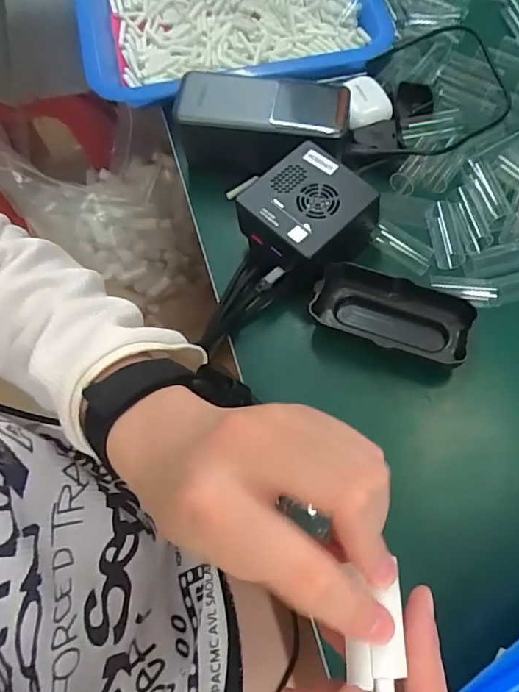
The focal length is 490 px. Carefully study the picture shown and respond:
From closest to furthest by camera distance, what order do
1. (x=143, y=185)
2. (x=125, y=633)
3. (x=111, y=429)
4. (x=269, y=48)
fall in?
1. (x=111, y=429)
2. (x=125, y=633)
3. (x=269, y=48)
4. (x=143, y=185)

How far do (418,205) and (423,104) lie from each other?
0.104 m

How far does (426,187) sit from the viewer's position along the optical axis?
39.3cm

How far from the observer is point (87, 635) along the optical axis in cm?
30.0

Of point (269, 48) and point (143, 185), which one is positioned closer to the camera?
point (269, 48)

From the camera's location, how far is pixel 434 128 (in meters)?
0.408

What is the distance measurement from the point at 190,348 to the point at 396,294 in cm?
15.4

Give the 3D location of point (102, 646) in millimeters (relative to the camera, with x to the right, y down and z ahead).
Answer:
(-91, 186, 310)

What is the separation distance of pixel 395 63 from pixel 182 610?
508mm

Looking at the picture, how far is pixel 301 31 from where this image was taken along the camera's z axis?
460 millimetres

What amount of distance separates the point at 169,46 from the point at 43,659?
0.474 meters

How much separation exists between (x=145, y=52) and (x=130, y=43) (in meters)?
0.020

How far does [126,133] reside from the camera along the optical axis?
2.963 ft

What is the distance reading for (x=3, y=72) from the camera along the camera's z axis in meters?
0.793

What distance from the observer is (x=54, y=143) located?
1.317 meters

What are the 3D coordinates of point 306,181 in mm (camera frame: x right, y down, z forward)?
(38, -114, 351)

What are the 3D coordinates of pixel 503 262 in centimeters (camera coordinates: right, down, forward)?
(18.9, -6.3, 35.0)

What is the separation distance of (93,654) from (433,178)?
0.411m

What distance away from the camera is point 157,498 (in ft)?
0.674

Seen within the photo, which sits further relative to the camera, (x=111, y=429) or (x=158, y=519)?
(x=111, y=429)

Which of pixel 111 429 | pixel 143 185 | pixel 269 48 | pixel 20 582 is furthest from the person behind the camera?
pixel 143 185

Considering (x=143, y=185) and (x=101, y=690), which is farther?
(x=143, y=185)

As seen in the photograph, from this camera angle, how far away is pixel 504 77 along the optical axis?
0.414 metres
